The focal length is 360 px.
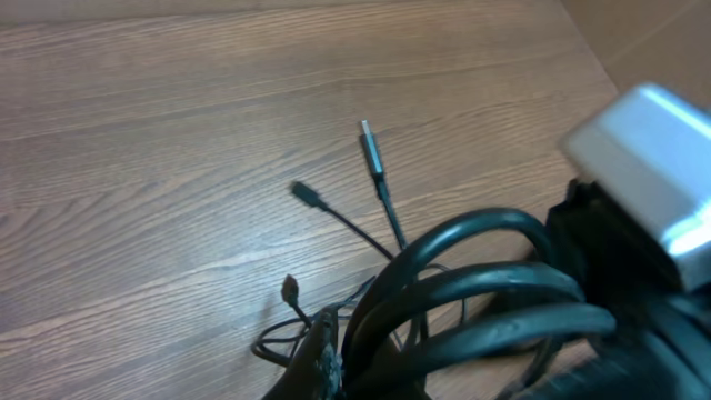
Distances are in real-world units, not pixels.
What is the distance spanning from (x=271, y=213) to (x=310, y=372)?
16.77 inches

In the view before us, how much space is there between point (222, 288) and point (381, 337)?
39.1 cm

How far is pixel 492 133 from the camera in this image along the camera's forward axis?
0.65 m

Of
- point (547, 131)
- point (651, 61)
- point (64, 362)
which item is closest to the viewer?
point (64, 362)

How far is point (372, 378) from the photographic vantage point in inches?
2.71

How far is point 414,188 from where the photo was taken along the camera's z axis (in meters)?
0.56

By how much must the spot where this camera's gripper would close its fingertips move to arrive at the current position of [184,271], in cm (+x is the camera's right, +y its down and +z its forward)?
(-20.0, 5.0, 32.5)

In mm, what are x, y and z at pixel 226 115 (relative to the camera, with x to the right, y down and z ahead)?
(-183, -120, 504)

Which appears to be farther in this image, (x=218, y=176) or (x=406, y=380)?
(x=218, y=176)

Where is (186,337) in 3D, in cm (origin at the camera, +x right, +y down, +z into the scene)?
(-18.9, 15.2, 39.8)

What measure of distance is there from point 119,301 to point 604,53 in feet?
3.42

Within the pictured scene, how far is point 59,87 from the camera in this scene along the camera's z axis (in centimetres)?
44.9

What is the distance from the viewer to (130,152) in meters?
0.45

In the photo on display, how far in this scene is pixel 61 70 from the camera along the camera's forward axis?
457mm

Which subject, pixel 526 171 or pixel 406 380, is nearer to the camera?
pixel 406 380

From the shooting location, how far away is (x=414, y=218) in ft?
1.77

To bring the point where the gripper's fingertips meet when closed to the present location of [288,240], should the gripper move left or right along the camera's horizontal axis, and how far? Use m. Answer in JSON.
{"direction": "left", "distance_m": 0.088}

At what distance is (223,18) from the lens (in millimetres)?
560

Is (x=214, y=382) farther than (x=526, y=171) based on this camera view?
No

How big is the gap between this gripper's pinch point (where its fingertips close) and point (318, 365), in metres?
0.03

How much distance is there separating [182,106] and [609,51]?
90.3 cm

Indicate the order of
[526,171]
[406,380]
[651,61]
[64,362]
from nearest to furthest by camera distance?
1. [406,380]
2. [64,362]
3. [526,171]
4. [651,61]

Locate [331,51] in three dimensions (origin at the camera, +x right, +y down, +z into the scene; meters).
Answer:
(-0.042, -0.248, 0.601)

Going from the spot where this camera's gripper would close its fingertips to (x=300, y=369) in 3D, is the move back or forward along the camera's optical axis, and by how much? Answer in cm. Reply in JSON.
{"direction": "back", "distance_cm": 3.2}

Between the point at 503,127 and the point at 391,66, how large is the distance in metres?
0.23

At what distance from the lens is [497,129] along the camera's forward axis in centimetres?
65.6

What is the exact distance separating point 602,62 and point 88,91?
1010 mm
